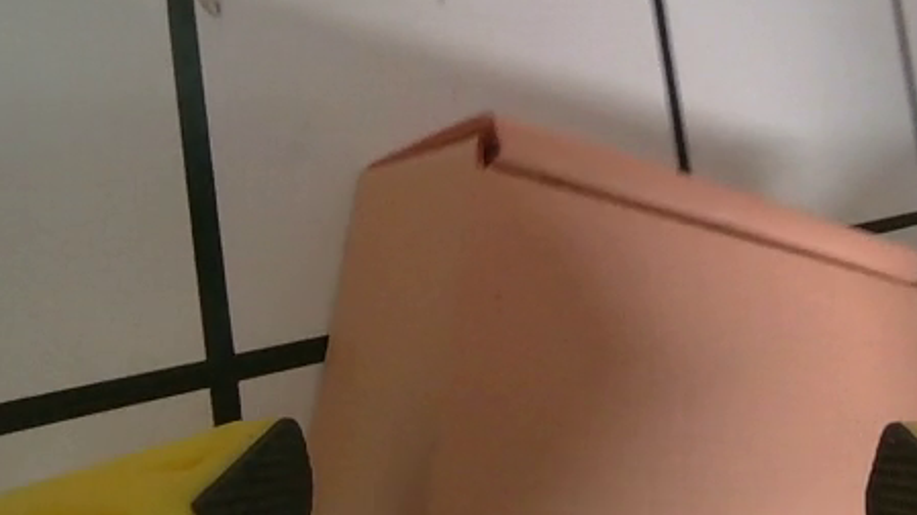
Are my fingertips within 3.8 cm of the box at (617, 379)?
Yep
